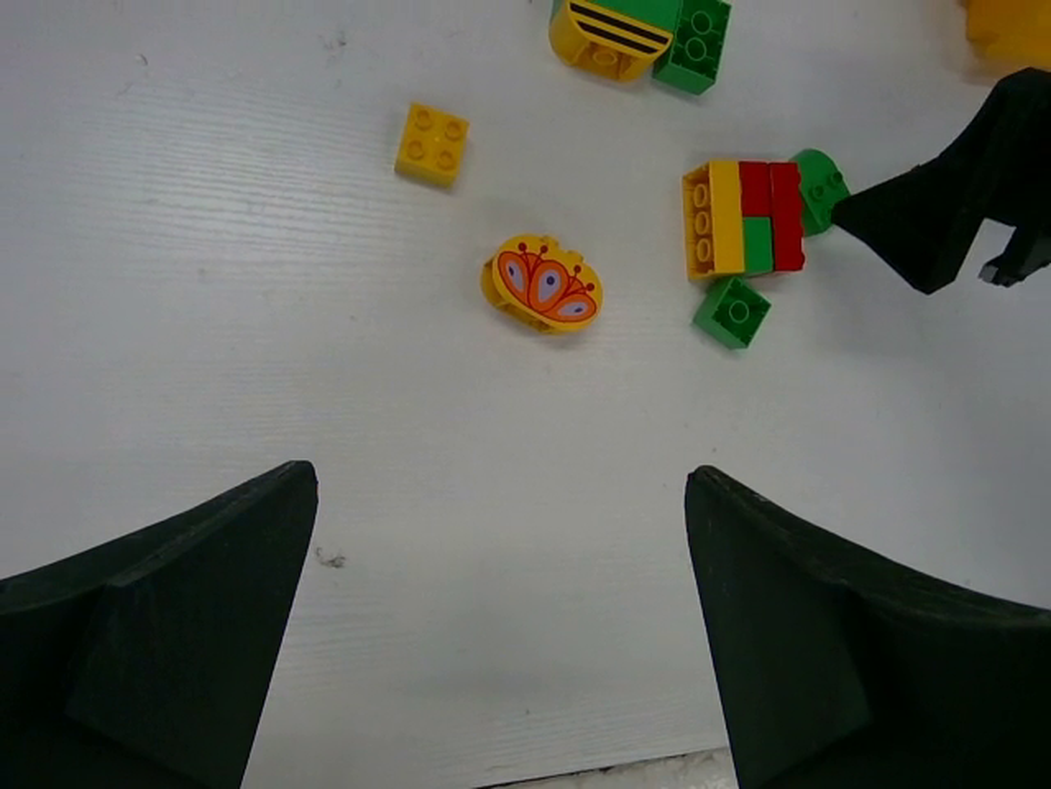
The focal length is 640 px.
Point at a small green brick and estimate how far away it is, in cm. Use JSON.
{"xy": [731, 313], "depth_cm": 38.6}
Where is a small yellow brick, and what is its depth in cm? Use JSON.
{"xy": [432, 142], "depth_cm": 32.8}
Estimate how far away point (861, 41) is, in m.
0.419
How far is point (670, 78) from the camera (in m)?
0.371
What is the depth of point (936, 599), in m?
0.073
